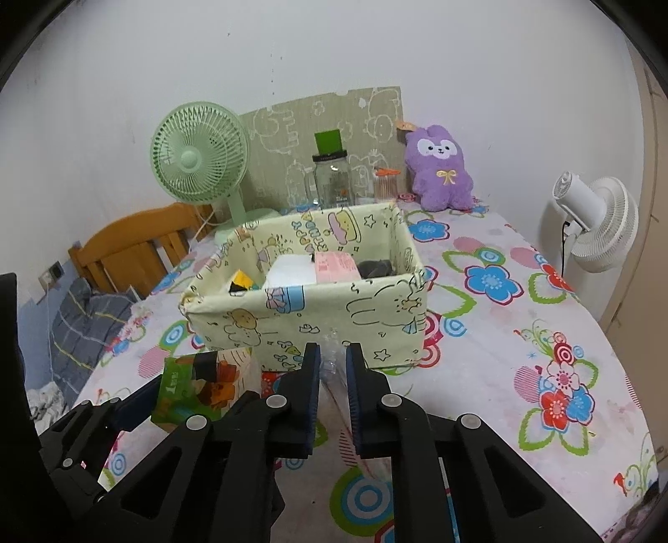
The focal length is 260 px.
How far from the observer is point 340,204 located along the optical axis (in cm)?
50.2

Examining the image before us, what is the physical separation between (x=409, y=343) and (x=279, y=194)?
22.72 inches

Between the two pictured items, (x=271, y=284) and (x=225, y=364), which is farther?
(x=271, y=284)

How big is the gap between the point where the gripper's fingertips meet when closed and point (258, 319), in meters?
0.081

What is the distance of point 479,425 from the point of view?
2.42 inches

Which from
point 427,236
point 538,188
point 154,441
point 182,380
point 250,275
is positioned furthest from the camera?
point 538,188

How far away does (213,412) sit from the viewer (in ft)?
0.404

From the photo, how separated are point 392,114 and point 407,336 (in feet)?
1.820

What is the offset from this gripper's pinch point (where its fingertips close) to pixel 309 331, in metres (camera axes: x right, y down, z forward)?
(-0.018, -0.002, 0.062)

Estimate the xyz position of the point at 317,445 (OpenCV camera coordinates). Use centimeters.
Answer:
(-1.1, 12.2, 17.0)

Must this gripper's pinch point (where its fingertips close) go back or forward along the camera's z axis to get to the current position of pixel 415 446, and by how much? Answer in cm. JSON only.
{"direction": "back", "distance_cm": 7.3}

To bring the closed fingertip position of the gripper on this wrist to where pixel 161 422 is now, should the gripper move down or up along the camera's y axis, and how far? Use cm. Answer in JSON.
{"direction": "down", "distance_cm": 4.8}

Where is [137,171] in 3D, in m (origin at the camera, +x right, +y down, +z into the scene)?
(-0.635, -0.377, 0.599)

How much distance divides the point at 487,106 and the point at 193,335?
31.21 inches

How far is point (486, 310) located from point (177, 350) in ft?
1.233

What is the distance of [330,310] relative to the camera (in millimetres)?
176

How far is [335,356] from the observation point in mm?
130

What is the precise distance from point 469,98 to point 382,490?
74.7 cm

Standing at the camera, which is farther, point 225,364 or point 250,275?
point 250,275

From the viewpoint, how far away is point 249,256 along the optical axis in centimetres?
30.7

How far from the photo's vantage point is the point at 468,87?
42.5cm

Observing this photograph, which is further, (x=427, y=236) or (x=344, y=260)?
(x=427, y=236)

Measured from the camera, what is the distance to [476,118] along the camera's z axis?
47.1 centimetres

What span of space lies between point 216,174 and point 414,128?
1.467 ft

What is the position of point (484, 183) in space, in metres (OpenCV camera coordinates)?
(0.413, -0.280, 0.568)

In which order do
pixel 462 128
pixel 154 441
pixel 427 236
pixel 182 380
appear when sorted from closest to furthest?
pixel 182 380 → pixel 154 441 → pixel 427 236 → pixel 462 128

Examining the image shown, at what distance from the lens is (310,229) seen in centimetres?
29.9
